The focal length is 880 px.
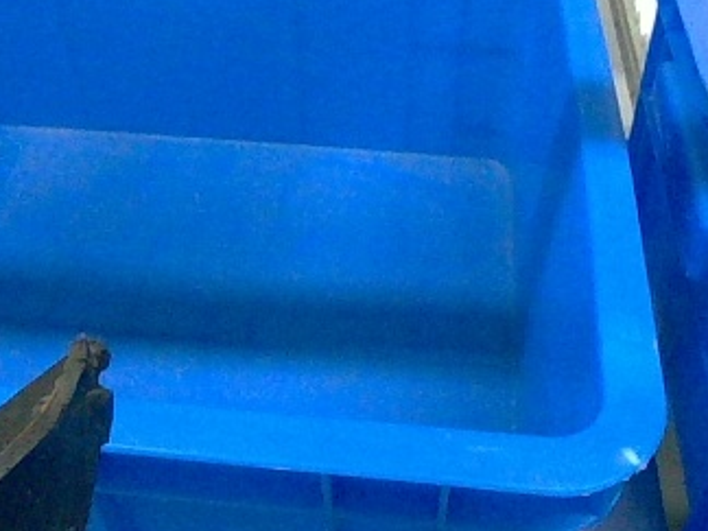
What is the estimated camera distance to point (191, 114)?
1.749 ft

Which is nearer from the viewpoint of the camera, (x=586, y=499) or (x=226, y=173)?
(x=586, y=499)

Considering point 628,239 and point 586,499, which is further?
point 628,239

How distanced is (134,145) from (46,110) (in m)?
0.059

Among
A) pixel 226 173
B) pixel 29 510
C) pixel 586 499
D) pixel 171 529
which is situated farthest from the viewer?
pixel 226 173

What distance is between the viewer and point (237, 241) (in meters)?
0.491

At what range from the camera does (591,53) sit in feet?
1.109

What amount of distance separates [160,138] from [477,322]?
0.765 feet

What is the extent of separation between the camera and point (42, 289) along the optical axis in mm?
471

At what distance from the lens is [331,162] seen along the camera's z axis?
0.529m

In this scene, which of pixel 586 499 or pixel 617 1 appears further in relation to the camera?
pixel 617 1

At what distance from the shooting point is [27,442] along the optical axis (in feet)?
0.276

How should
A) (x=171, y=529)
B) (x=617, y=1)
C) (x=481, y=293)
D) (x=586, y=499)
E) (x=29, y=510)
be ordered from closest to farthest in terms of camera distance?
(x=29, y=510), (x=586, y=499), (x=171, y=529), (x=481, y=293), (x=617, y=1)

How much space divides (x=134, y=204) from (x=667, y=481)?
1.043 feet

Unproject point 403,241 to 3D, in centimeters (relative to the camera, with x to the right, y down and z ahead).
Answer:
(2.7, -1.3, 48.7)

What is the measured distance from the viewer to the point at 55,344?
0.448 meters

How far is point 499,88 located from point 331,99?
0.322 ft

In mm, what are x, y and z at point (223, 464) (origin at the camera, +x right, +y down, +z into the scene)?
(-29, 45, 206)

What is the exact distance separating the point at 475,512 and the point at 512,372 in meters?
0.211

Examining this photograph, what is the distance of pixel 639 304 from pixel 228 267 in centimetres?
28.0

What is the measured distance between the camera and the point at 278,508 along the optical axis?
229 millimetres

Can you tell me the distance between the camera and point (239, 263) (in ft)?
1.575

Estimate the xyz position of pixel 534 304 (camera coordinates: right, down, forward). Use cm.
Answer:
(8.0, 1.7, 39.0)
